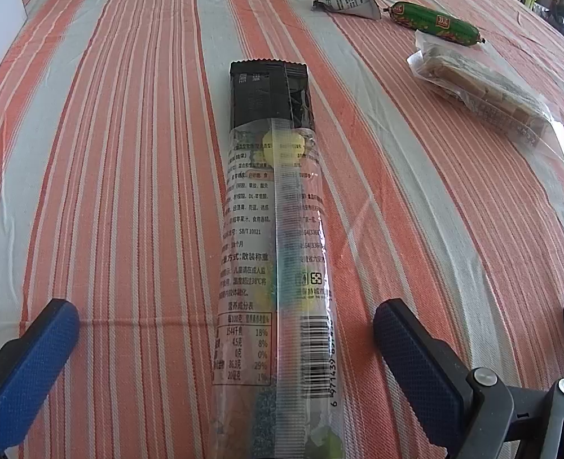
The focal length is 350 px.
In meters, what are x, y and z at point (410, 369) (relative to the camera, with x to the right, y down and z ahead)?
(0.038, 0.040, 0.091)

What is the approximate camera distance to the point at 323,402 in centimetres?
9.3

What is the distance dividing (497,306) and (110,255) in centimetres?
16.4

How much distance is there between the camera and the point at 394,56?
22.9cm

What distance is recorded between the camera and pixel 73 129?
5.98 inches

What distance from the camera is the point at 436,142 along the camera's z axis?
0.18m

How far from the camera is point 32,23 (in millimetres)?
219

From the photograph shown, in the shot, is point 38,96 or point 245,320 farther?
point 38,96

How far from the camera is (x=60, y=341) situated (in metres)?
0.09

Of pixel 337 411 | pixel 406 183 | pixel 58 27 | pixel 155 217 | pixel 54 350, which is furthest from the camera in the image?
pixel 58 27

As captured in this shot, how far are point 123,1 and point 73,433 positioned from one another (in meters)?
0.33

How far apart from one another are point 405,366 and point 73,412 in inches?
4.16

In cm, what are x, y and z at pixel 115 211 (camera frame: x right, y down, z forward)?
(-6.8, -0.7, 13.1)

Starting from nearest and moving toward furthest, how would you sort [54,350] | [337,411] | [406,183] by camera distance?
[54,350] → [337,411] → [406,183]

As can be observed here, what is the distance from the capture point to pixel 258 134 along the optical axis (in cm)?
14.9

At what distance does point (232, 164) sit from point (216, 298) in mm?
57

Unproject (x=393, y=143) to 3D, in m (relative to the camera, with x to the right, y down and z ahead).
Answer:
(0.060, -0.044, 0.173)

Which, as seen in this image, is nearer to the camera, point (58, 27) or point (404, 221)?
point (404, 221)

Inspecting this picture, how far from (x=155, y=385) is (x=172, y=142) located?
10.8cm

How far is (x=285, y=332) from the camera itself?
0.340 ft

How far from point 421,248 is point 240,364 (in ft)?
0.29

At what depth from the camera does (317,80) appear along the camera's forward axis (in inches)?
7.68

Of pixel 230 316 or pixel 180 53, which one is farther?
pixel 180 53
